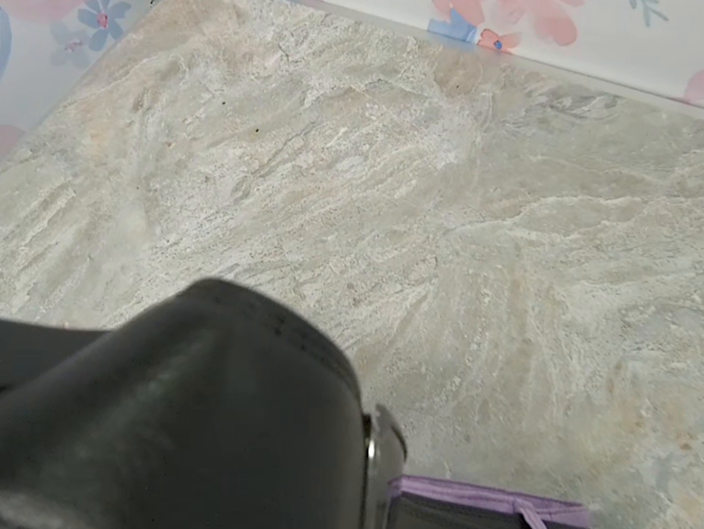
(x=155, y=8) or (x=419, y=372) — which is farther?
(x=155, y=8)

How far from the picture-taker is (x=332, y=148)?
53.0 cm

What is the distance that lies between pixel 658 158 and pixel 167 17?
20.11 inches

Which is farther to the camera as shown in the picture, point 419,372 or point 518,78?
point 518,78

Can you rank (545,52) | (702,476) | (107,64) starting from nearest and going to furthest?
(702,476), (545,52), (107,64)

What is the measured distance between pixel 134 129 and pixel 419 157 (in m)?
0.28

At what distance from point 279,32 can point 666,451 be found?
0.49 meters

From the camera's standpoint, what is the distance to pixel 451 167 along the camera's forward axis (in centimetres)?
49.4

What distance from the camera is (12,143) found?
27.10 inches

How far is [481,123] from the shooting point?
51.1 cm

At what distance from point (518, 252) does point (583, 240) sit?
46 millimetres

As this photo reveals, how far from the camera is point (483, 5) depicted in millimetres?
544

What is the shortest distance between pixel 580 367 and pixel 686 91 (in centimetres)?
24.7

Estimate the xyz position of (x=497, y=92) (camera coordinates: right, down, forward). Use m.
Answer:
(0.124, -0.137, 0.524)

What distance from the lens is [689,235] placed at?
0.42m

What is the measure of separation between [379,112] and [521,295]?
8.06 inches

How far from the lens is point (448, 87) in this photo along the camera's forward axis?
1.769ft

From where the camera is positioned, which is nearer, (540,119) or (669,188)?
(669,188)

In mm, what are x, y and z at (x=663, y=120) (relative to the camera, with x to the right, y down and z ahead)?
(242, -105, 476)

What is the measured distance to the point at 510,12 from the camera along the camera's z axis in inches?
20.99

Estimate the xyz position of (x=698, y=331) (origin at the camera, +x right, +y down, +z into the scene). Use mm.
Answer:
(221, 39, 392)

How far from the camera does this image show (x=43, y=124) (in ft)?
2.05

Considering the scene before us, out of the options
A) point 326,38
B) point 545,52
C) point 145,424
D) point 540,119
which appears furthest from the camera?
point 326,38
